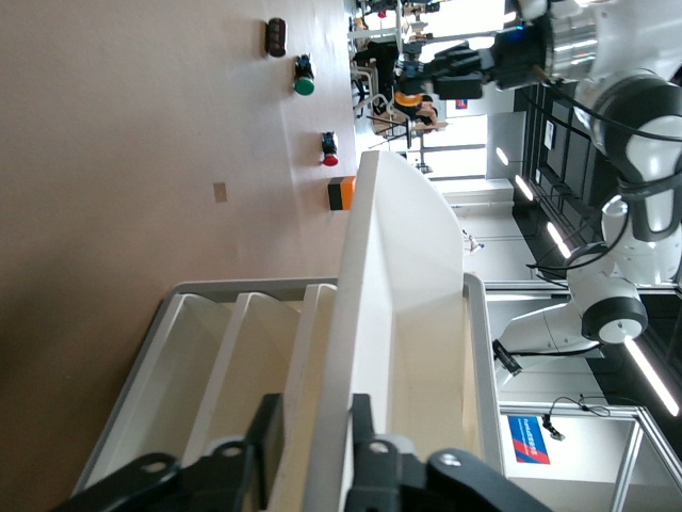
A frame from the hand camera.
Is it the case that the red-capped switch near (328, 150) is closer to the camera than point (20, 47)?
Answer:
No.
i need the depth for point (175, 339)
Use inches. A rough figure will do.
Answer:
Approximately 14 in.
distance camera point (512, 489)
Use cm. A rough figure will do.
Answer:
Point (512, 489) sits about 10 cm away.
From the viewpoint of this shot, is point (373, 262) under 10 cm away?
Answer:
No.
